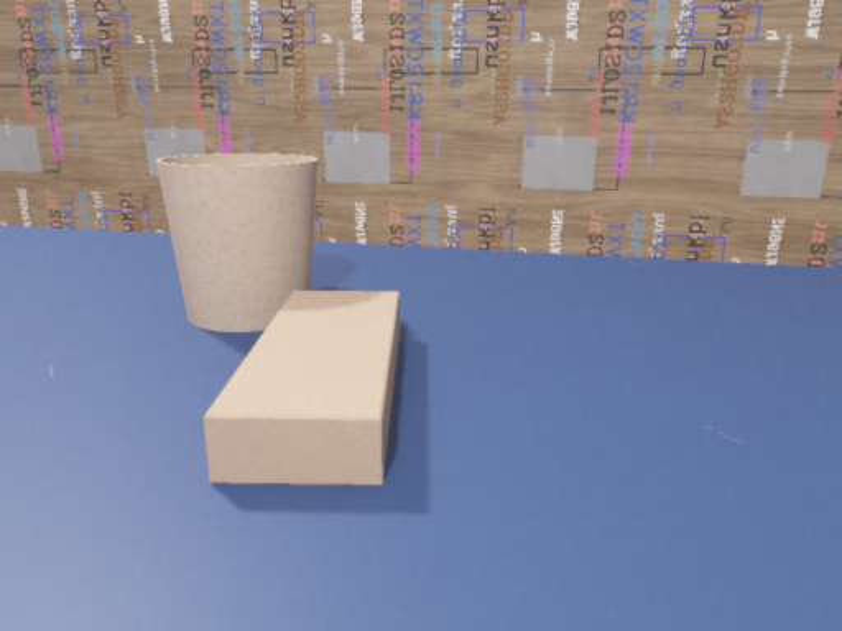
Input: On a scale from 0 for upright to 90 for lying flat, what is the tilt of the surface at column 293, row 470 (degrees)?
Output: 0°.
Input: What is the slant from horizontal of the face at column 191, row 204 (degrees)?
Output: 85°.
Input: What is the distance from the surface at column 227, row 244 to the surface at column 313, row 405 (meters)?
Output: 0.153 m.
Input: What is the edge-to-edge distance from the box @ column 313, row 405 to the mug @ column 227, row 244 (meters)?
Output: 0.014 m.
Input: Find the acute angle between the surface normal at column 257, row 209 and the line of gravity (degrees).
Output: 85°.
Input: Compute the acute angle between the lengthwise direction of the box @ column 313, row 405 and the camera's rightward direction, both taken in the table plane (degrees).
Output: 90°.
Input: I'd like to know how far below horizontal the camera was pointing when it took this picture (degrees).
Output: 18°.
